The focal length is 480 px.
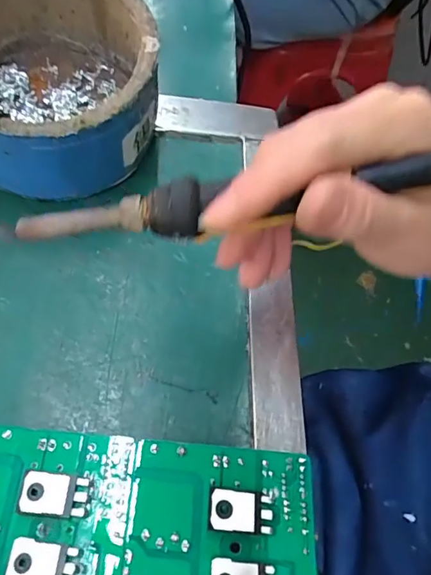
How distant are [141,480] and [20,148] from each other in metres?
0.164

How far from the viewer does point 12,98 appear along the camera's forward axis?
0.955ft

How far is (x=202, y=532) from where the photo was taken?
0.184 meters

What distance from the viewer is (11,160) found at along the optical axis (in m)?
0.236

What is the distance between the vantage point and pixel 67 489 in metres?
0.181

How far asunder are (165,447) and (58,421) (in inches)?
2.18

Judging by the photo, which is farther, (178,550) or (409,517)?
(409,517)

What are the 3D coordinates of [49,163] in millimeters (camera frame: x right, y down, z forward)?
(-86, -64, 241)

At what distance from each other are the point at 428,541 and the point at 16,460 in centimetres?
23.4

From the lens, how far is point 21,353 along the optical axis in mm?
229

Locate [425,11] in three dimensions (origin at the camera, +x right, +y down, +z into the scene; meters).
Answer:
(0.450, -0.594, 1.054)

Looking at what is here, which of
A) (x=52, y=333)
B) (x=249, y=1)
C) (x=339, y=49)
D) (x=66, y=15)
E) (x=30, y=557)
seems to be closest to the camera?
(x=30, y=557)

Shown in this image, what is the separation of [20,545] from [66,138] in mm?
174

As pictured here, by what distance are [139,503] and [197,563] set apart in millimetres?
30

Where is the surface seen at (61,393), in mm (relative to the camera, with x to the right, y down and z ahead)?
(-74, 50, 223)

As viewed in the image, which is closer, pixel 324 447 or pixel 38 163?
pixel 38 163

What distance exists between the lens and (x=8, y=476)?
18.4 cm

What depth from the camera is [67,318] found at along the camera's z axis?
0.242 m

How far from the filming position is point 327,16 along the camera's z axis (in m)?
0.846

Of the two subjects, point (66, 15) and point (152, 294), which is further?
point (66, 15)

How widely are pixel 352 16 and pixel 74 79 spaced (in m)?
0.728

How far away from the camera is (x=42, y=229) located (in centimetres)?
18.2

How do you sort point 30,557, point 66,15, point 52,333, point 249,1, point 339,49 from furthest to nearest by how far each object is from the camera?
point 339,49 > point 249,1 > point 66,15 > point 52,333 > point 30,557
